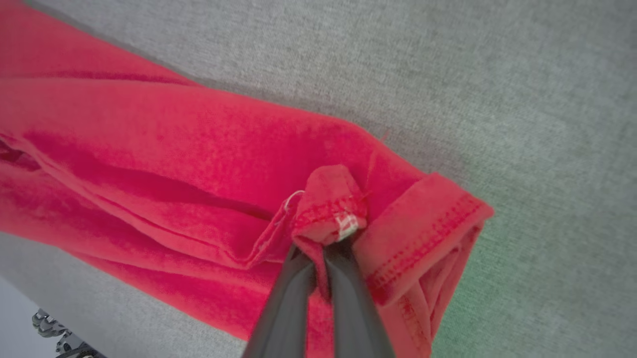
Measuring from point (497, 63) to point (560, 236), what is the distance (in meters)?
0.07

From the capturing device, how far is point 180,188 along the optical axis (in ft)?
0.37

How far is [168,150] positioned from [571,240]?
0.584ft

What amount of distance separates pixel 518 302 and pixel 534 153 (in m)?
0.06

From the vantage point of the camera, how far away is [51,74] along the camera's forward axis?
0.415 feet

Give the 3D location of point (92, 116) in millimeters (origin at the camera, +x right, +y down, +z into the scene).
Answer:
(-112, -40, 117)

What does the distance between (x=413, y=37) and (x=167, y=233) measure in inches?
5.36

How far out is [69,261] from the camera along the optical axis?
0.17 metres

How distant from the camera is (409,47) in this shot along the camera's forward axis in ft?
0.33

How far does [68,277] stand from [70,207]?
0.08 metres

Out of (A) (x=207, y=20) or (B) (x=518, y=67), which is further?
(A) (x=207, y=20)

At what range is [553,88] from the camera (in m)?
0.09

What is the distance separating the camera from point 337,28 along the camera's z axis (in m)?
0.11

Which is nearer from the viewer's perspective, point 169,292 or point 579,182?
point 579,182

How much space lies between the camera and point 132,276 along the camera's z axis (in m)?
0.13

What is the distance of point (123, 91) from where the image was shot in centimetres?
11.4

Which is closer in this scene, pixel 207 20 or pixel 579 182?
pixel 579 182

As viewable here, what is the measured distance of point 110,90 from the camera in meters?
0.12

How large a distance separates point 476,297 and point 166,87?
17.0 centimetres

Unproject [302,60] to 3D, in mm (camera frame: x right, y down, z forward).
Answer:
(-7, -62, 110)

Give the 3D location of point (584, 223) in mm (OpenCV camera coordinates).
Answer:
(107, 10, 94)
